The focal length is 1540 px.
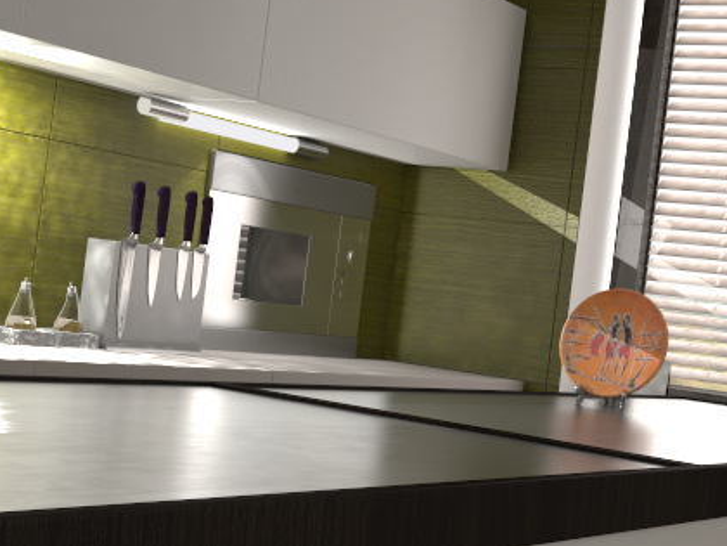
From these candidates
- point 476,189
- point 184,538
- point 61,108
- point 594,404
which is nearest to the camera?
point 184,538

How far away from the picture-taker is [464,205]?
13.7 feet

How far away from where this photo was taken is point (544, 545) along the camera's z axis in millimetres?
1252

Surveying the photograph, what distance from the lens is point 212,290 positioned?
12.0 ft

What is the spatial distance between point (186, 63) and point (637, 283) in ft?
5.03

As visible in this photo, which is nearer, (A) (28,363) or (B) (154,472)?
(B) (154,472)

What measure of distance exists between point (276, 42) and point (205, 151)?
0.45m

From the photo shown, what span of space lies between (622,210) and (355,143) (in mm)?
761

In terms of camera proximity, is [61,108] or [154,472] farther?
[61,108]

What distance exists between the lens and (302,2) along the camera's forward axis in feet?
10.8

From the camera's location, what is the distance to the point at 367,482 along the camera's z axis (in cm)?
111

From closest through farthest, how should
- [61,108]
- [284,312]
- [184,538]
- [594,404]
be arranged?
[184,538] < [594,404] < [61,108] < [284,312]

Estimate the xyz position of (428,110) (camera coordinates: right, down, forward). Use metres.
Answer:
(0.16, -0.40, 3.74)

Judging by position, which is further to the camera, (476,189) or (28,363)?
(476,189)

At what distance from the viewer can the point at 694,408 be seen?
9.05 feet

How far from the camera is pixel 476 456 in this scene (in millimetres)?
1396

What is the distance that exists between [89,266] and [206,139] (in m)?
0.53

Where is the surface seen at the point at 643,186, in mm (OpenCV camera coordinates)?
(742, -230, 4039)

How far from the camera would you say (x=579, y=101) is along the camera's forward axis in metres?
3.99

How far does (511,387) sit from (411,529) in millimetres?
2897

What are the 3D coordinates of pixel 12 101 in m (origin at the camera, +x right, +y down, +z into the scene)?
(-0.70, -0.34, 3.12)

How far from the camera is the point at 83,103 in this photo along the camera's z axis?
129 inches

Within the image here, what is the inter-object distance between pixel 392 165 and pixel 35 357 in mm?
1743
